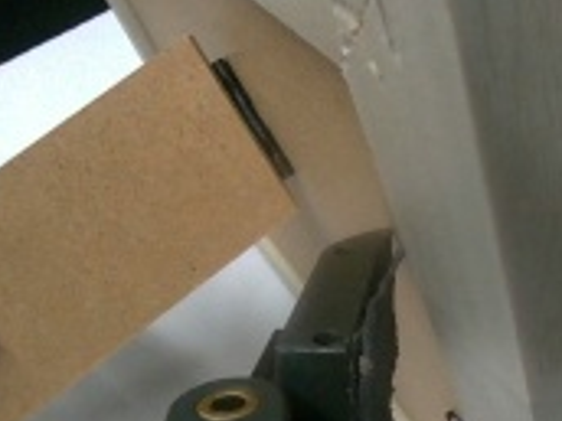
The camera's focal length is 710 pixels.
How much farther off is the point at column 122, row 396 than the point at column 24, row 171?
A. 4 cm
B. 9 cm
B
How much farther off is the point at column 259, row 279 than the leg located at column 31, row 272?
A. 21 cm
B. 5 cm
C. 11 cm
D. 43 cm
C
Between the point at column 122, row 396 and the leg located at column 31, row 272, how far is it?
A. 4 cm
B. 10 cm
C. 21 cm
B
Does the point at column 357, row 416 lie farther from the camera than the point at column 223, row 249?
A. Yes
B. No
B
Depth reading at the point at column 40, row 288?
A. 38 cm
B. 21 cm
B
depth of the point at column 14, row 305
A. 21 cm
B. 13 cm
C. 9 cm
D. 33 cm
A
